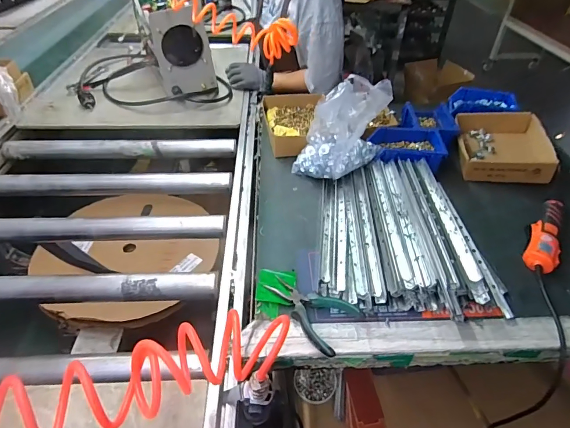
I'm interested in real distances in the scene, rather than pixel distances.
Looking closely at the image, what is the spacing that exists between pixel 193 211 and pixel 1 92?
0.558 m

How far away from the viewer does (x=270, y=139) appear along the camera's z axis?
0.894 meters

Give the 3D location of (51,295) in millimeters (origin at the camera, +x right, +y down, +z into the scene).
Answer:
(-405, 141, 661)

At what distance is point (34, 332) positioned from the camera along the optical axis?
1437 millimetres

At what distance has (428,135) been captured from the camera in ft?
2.797

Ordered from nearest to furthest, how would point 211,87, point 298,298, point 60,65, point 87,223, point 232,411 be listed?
point 232,411
point 298,298
point 87,223
point 211,87
point 60,65

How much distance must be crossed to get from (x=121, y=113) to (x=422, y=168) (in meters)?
0.826

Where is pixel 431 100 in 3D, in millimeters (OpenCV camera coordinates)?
(814, -630, 2055)

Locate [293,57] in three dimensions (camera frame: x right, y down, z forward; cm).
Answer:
(2.8, -48.0, 115.0)

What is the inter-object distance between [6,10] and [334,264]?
2.131 meters

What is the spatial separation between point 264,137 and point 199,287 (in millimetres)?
432

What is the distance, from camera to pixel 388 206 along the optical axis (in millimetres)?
692

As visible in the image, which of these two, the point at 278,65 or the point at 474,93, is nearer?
the point at 474,93

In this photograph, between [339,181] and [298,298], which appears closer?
[298,298]

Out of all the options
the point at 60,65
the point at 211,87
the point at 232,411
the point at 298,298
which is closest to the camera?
the point at 232,411

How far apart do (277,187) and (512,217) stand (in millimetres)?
484

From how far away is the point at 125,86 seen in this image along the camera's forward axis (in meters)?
1.219

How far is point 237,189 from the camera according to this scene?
0.817 m

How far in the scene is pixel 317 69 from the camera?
107.7 cm

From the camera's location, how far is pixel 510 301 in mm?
585

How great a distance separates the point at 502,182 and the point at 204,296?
67.2 cm

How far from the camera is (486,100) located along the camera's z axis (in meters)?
1.003

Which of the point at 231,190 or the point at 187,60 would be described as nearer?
the point at 231,190
